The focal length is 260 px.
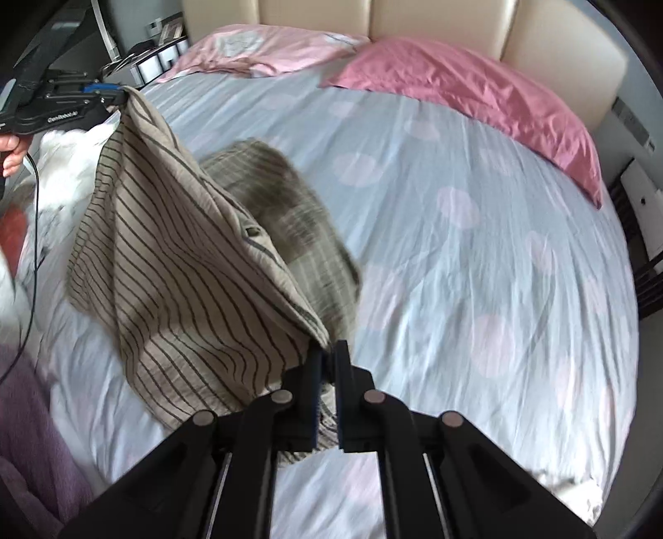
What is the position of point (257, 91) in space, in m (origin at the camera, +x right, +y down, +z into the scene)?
(-0.157, -0.422, 0.443)

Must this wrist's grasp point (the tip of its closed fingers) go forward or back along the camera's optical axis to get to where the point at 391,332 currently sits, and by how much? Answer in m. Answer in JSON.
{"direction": "forward", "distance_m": 0.097}

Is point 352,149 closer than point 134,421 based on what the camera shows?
No

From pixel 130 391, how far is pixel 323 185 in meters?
0.333

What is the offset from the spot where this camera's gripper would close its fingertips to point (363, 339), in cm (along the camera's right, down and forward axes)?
(3.1, 1.8, 9.5)

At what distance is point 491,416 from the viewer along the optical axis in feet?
0.607

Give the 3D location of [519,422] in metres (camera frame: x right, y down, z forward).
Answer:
(0.200, 0.150, 0.177)

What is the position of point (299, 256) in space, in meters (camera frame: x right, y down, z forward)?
(-0.026, -0.021, 0.232)

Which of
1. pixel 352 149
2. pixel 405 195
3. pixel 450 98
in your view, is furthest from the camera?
pixel 450 98

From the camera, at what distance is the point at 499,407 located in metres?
0.187

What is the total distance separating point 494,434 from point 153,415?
1.140 feet

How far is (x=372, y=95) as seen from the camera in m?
0.419

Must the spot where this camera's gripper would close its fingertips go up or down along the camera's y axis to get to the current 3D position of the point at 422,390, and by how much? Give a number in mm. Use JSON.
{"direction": "down", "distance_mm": 64}

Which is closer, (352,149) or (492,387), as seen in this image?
(492,387)

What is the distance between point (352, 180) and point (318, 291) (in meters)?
0.164

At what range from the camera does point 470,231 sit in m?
0.273

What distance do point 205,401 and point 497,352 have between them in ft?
0.944

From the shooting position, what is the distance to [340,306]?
21.6 cm

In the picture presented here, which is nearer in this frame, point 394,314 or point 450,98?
point 394,314

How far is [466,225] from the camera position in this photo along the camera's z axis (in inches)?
10.88

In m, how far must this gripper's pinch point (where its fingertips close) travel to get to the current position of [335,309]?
0.087

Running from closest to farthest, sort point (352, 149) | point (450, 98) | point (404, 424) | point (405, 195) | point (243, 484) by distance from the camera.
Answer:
point (243, 484)
point (404, 424)
point (405, 195)
point (352, 149)
point (450, 98)

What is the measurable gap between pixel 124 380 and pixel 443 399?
329mm

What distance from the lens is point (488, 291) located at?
0.240 meters

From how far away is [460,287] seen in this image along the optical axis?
0.797 ft

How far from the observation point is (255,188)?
0.920ft

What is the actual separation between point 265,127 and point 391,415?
0.439 meters
